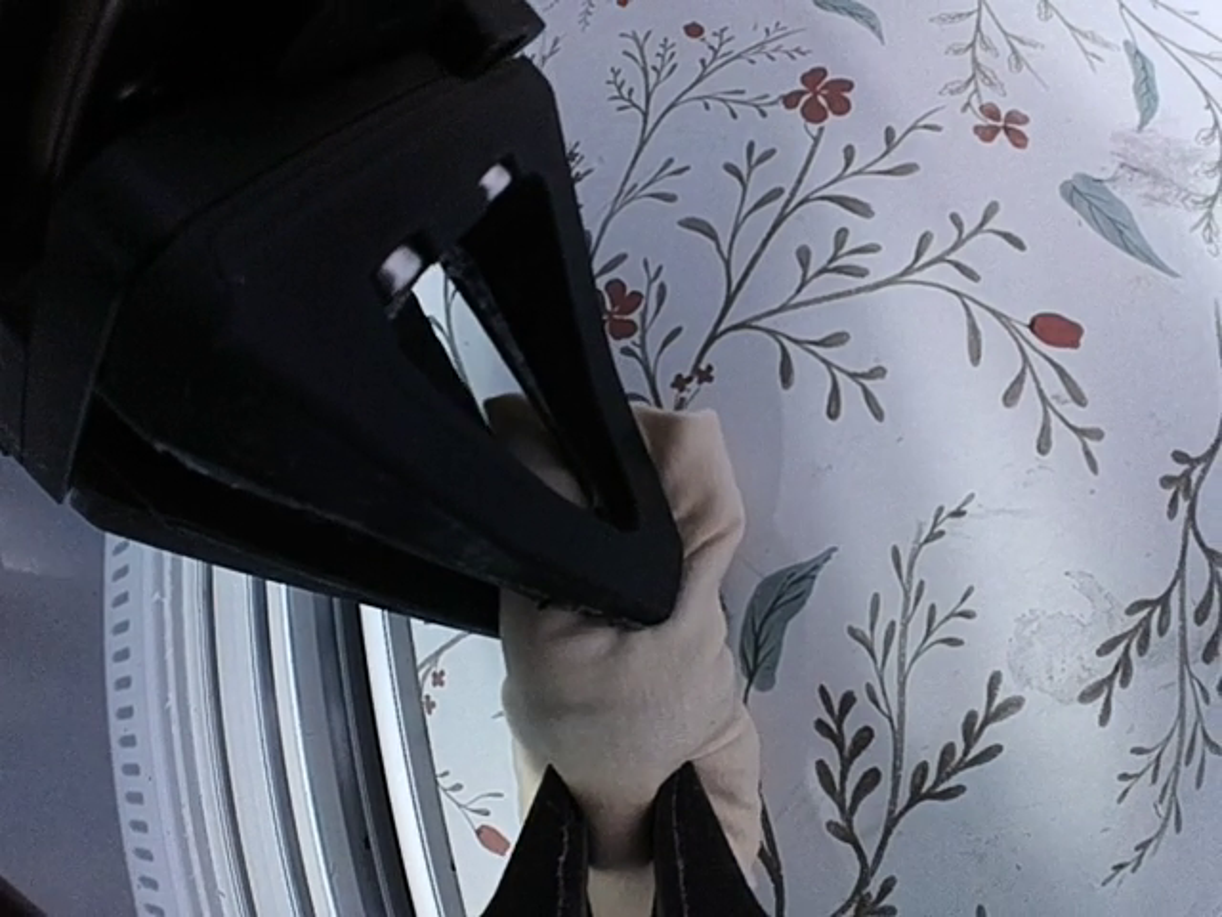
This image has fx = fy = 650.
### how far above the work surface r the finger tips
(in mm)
22 mm

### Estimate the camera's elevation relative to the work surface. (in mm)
119 mm

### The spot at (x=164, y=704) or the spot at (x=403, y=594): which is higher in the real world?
the spot at (x=403, y=594)

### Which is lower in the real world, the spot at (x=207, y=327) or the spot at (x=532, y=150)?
the spot at (x=532, y=150)

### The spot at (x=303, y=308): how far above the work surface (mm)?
93 mm

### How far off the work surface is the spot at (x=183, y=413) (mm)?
95 mm

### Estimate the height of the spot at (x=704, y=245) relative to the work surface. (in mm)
0 mm

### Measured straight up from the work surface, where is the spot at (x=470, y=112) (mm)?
80 mm

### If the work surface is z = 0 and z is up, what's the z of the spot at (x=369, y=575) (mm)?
50 mm

